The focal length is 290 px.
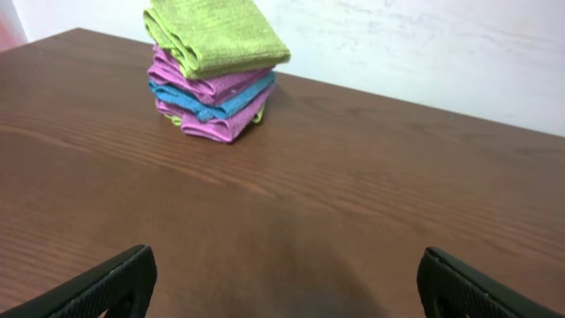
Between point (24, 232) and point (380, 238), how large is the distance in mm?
334

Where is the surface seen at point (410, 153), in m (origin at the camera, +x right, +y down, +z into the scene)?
(0.194, -0.010, 0.442)

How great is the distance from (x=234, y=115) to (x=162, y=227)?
162mm

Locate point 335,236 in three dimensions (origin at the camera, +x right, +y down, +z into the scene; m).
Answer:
(0.052, 0.079, 0.297)

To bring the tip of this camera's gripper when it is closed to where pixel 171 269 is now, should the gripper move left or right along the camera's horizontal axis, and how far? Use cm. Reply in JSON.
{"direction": "left", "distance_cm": 9.6}

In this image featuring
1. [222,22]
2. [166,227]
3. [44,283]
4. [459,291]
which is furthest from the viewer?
[222,22]

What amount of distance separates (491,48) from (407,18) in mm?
167

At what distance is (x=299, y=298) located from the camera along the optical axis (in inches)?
9.51

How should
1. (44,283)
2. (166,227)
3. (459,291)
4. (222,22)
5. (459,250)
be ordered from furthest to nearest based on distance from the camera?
(222,22) > (459,250) > (166,227) > (44,283) > (459,291)

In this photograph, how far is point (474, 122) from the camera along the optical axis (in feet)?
1.85

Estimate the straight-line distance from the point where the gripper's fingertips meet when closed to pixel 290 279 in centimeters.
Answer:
17.3

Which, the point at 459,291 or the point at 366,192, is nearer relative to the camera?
the point at 459,291

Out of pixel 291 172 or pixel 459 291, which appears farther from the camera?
pixel 291 172

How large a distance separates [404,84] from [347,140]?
0.828ft

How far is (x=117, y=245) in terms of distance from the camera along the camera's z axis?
25.2 centimetres

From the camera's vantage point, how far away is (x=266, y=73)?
40.8 centimetres

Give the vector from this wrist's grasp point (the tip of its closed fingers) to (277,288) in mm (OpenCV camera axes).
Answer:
(-5, 77, 150)

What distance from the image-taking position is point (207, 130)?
0.37m

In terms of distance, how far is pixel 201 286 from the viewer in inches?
9.30

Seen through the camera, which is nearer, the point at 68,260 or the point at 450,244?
the point at 68,260

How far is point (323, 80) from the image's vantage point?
626mm

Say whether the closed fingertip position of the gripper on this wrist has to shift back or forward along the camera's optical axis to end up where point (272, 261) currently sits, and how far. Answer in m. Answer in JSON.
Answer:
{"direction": "forward", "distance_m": 0.170}

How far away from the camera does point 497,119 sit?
23.72 inches

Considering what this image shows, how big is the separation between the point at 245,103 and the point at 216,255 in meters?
0.20

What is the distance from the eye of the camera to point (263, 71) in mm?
397

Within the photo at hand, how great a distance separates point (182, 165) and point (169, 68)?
0.379 ft

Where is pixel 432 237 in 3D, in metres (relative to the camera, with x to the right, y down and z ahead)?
(0.162, 0.085, 0.315)
